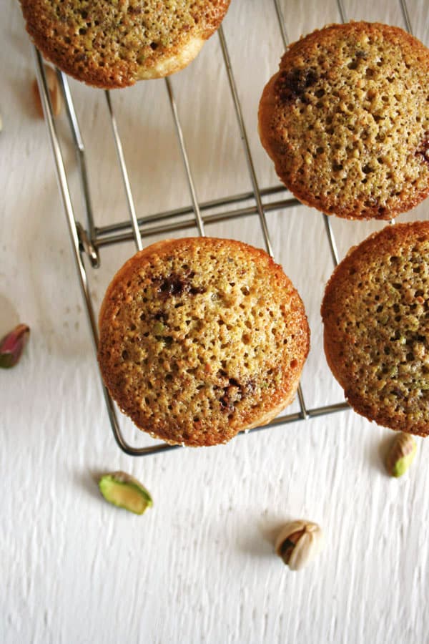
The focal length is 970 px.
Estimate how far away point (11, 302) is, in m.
0.348
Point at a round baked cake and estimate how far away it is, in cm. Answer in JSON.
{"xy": [201, 339], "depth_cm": 28.7}
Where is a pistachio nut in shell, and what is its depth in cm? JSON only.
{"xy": [299, 543], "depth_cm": 34.3}
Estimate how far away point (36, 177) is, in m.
0.347
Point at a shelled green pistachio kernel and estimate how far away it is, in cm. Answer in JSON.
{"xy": [125, 491], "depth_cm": 34.6}
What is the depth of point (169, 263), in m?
0.293
